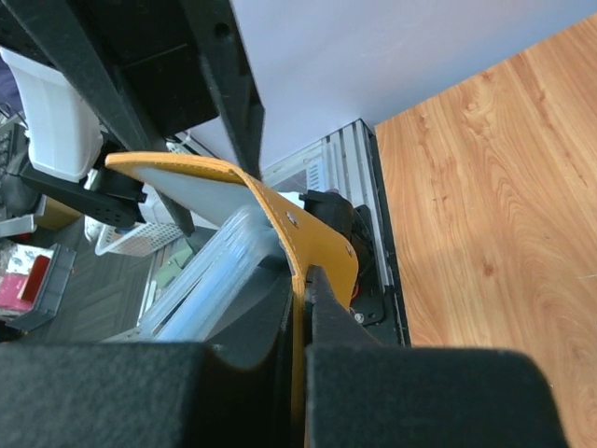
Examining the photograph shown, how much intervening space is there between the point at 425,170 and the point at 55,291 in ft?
11.29

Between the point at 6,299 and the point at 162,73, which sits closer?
the point at 162,73

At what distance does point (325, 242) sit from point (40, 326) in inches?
148.63

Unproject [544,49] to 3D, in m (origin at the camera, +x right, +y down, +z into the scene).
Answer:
(0.374, -0.265, 0.583)

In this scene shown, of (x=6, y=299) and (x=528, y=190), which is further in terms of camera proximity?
(x=6, y=299)

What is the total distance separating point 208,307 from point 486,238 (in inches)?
18.03

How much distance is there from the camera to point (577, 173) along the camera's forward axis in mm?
466

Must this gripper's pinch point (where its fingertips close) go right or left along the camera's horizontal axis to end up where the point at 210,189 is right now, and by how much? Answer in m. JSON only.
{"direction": "left", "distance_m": 0.035}

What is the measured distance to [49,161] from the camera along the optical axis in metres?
0.43

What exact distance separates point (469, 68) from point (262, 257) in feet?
2.25

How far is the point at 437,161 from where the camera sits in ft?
1.99

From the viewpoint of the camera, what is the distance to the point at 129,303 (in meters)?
2.57

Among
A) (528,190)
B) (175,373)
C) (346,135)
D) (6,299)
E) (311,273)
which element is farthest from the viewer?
(6,299)

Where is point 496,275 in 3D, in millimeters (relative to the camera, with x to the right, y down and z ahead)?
(239, 62, 469)

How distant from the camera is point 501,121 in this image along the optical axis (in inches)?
22.41

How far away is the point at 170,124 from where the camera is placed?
232 millimetres

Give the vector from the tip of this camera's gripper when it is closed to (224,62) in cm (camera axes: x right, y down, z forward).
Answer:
(-3.7, -9.3, 3.7)

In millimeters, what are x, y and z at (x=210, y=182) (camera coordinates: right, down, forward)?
(-31, -15, 147)

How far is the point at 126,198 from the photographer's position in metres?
0.48

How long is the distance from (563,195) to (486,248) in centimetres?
11.0

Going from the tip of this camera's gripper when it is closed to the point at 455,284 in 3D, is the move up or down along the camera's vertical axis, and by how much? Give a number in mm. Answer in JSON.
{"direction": "down", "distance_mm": 57}

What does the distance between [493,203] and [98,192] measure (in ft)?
1.60

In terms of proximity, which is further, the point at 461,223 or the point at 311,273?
the point at 461,223

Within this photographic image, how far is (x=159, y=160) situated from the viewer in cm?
14.8

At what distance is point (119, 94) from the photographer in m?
0.18

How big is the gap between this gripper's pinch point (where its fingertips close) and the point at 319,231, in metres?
0.02

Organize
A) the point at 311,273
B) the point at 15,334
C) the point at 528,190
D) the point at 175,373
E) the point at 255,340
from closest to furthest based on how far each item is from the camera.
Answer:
the point at 175,373
the point at 255,340
the point at 311,273
the point at 528,190
the point at 15,334
